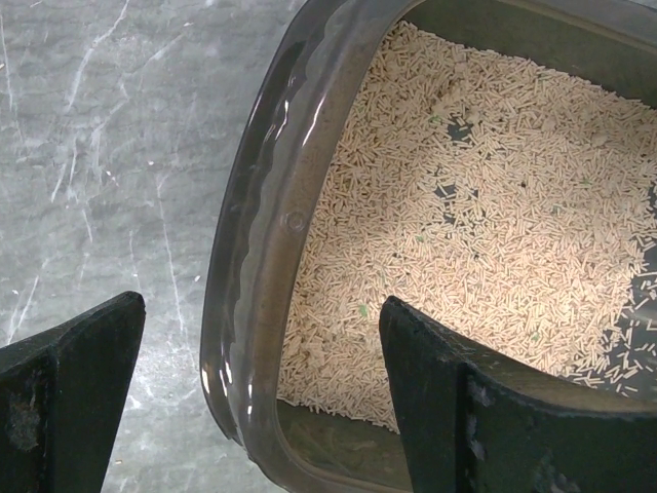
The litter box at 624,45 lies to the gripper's right.
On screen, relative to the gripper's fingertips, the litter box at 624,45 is higher.
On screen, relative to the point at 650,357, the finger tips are higher.
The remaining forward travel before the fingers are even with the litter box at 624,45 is 10.7 cm.
